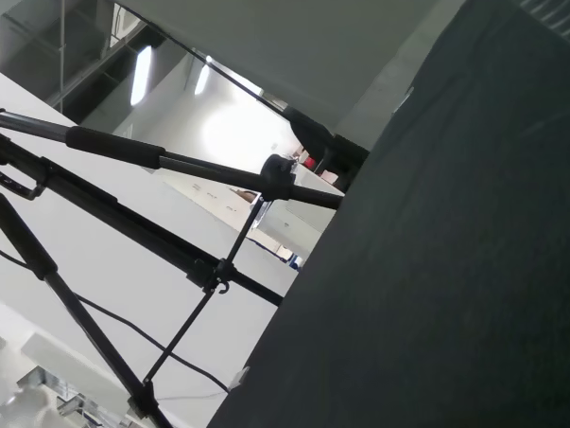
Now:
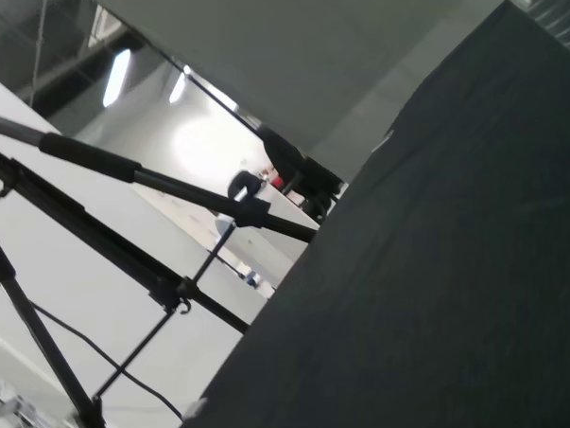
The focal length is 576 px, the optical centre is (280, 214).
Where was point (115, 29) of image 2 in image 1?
[135, 27]
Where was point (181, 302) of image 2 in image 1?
[219, 282]
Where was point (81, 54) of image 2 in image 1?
[104, 55]
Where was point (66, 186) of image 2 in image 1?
[102, 185]
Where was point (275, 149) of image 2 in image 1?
[302, 128]
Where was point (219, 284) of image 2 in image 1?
[257, 265]
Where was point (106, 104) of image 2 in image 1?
[133, 103]
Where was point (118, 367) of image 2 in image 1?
[165, 350]
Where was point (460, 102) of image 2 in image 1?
[476, 46]
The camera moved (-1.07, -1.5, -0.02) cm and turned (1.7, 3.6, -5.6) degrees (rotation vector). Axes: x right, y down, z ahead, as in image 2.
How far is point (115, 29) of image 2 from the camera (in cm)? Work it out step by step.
Match in image 1: (135, 27)
Lens distortion: small
Corrected for the turn = (135, 27) rotated by (-1.7, -3.6, 5.6) degrees = (116, 28)
Shift in x = 116 - 115 = 1 px, too small to triangulate
Estimated depth ≈ 587.7 cm
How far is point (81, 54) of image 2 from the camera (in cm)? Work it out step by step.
Match in image 1: (104, 55)
Lens distortion: small
Corrected for the turn = (104, 55) rotated by (-1.7, -3.6, 5.6) degrees = (81, 52)
Shift in y = 52 - 54 = -2 px, too small to triangulate
Estimated depth ≈ 571.4 cm
